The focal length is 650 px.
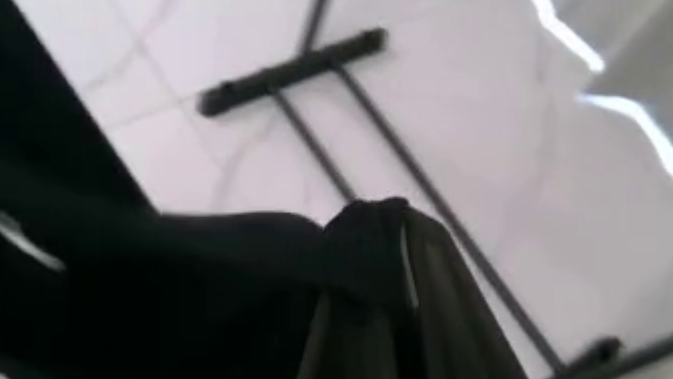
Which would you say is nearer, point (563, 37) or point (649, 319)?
point (649, 319)

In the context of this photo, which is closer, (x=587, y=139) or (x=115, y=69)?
(x=115, y=69)

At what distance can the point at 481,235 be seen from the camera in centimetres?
118.5

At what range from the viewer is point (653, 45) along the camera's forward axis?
4.246 feet

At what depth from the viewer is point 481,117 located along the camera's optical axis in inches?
51.70

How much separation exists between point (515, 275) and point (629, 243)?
272mm

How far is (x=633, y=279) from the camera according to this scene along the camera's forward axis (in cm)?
122.2

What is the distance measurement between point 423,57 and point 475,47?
0.422ft

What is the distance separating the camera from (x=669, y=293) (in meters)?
1.227

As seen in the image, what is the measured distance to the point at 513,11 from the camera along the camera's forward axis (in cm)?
147.0

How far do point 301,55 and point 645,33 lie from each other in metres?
0.678

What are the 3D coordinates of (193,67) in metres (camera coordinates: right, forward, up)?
(-0.260, 1.199, 0.220)

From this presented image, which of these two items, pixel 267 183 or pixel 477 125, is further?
pixel 477 125

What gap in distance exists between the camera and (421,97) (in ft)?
4.254

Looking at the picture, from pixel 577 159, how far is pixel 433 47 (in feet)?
1.224

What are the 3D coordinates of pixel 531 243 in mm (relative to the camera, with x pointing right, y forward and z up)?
(364, 1204, -102)

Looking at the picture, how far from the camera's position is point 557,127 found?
4.435 ft

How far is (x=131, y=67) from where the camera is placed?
1169 millimetres

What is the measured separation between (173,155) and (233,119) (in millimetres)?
130

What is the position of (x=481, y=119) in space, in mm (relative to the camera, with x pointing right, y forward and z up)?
(290, 1311, 137)

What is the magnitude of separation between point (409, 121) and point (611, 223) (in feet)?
1.466
